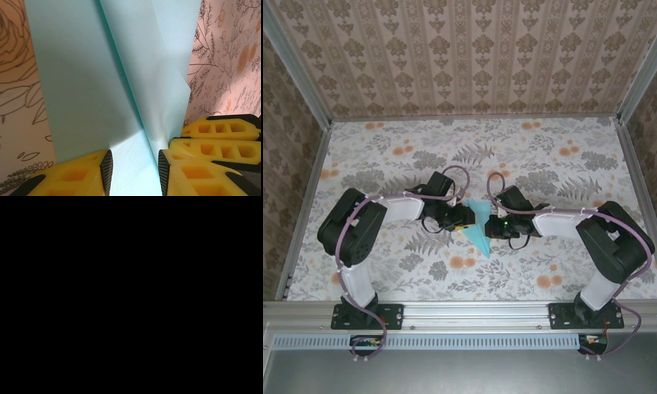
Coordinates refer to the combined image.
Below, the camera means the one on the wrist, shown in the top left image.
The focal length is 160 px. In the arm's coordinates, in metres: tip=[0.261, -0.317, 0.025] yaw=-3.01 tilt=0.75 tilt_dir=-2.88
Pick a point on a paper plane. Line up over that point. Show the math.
Paper plane: pixel (102, 81)
Going straight down, the gripper lands at: (123, 148)
Error right in the image ≈ -0.012 m
Error up in the image ≈ 0.046 m
Image right, in the arm's axes = (cos(yaw), sin(yaw)) = (cos(-3.01), sin(-3.01)) = (-0.991, -0.131)
Image up, in the arm's axes = (-sin(yaw), cos(yaw)) = (0.131, -0.991)
Move = error right * image right + error up * image up = -0.012 * (-0.991, -0.131) + 0.046 * (0.131, -0.991) = (0.018, -0.044) m
Target = tip + move = (0.261, -0.317) + (0.018, -0.044) = (0.279, -0.361) m
Length of the move = sqrt(0.018^2 + (-0.044)^2) = 0.048 m
Lined up before moving (within 0.02 m)? 0.048 >= 0.02, so no
